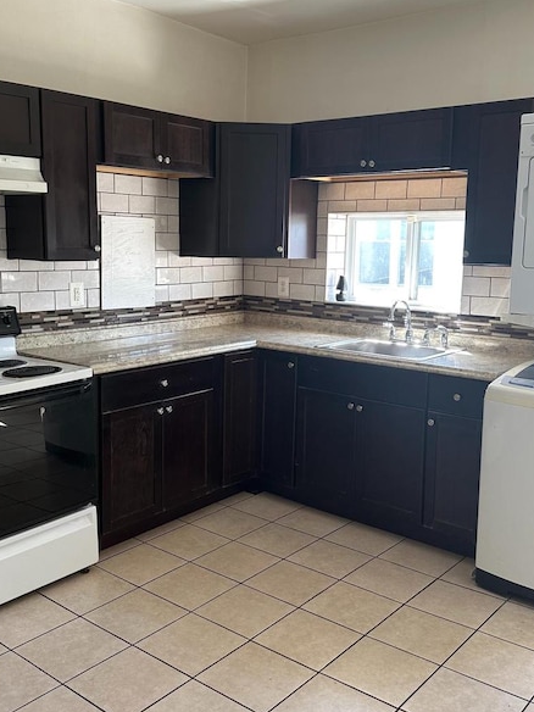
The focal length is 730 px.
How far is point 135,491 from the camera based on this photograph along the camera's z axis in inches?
134

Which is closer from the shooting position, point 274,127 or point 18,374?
point 18,374

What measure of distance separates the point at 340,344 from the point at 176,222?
1187 millimetres

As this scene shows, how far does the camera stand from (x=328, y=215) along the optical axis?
14.1 ft

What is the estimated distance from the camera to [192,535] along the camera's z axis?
3573 mm

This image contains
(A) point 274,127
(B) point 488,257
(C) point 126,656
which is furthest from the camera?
(A) point 274,127

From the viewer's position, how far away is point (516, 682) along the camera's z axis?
2.49m

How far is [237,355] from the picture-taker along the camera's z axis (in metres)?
3.86

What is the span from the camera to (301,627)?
2780mm

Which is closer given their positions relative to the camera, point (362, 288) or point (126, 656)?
point (126, 656)

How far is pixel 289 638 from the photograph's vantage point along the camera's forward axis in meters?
2.71

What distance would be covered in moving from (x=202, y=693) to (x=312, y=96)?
3279 millimetres

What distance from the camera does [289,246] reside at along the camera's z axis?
4.12 meters

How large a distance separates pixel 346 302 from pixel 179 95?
154 cm

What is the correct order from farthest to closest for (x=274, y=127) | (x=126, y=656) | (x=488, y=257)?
(x=274, y=127) > (x=488, y=257) > (x=126, y=656)

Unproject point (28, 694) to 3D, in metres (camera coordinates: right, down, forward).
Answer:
(-0.76, 1.08, 2.34)

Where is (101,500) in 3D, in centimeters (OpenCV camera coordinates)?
(-74, 64, 326)

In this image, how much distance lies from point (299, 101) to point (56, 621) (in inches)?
124

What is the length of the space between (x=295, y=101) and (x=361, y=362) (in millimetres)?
1788

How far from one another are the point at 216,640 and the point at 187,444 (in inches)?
45.4

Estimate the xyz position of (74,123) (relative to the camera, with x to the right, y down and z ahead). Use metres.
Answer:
(-0.86, -1.04, 3.25)

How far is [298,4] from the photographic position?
371 centimetres

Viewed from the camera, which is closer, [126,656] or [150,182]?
[126,656]
